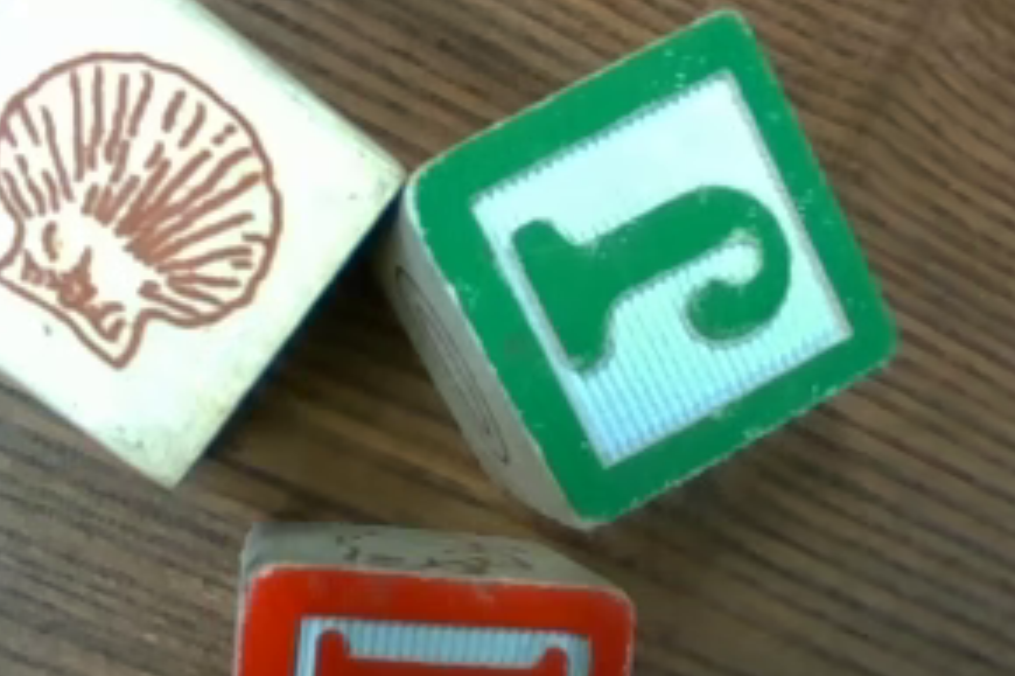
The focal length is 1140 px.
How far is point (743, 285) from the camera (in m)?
0.086
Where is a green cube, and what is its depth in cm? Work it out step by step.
Position in the image: (635, 292)
Opposite edges: (540, 102), (723, 457)
Apparent span = sqrt((723 - 540)**2 + (457 - 102)**2) = 399 px
Physical span ~ 3.0 cm
Distance from the camera = focal length * physical span / apparent span = 1140 * 3.0 / 399 = 8.6 cm
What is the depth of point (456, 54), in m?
0.112
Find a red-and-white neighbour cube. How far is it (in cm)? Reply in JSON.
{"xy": [432, 667], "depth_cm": 8.4}
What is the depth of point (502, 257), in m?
0.084
